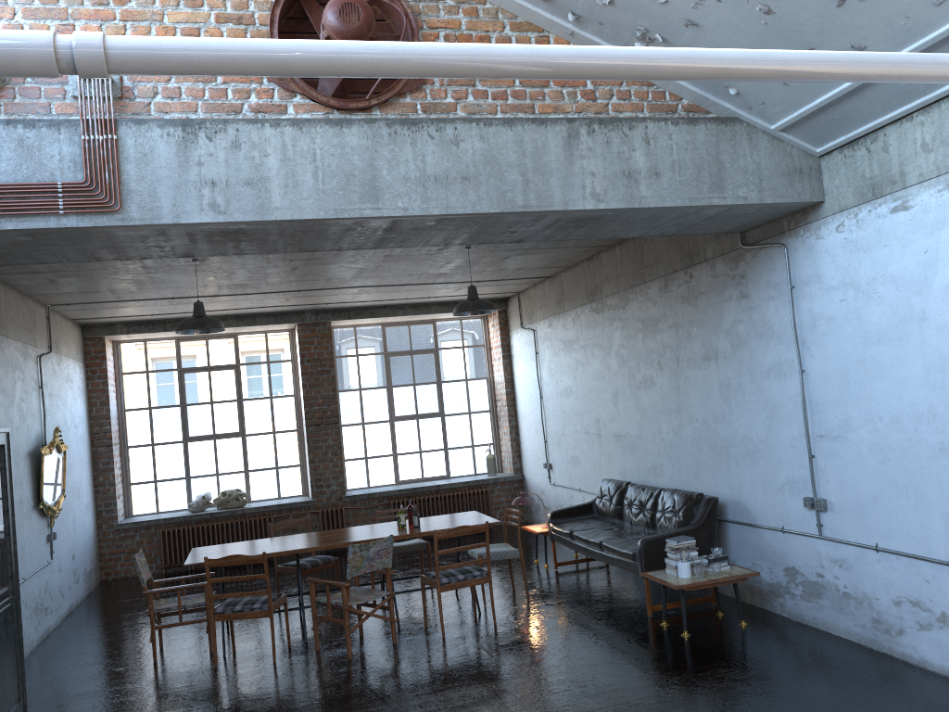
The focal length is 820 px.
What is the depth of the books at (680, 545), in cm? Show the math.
Edges: (665, 544), (695, 543)
Physical size ~ 27.4 cm
Apparent size = sqrt((695 - 665)**2 + (544 - 543)**2) = 30 px
Distance from the camera = focal length * physical size / apparent size = 820 * 27.4 / 30 = 748.9 cm
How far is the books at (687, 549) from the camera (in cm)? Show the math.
Edges: (665, 551), (698, 549)
Physical size ~ 30.2 cm
Apparent size = sqrt((698 - 665)**2 + (551 - 549)**2) = 33 px
Distance from the camera = focal length * physical size / apparent size = 820 * 30.2 / 33 = 750.4 cm
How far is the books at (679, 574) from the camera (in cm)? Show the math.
Edges: (665, 573), (692, 573)
Physical size ~ 24.0 cm
Apparent size = 692 - 665 = 27 px
Distance from the camera = focal length * physical size / apparent size = 820 * 24.0 / 27 = 728.9 cm
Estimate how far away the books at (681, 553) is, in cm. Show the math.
Edges: (665, 554), (698, 553)
Physical size ~ 28.9 cm
Apparent size = sqrt((698 - 665)**2 + (554 - 553)**2) = 33 px
Distance from the camera = focal length * physical size / apparent size = 820 * 28.9 / 33 = 718.1 cm
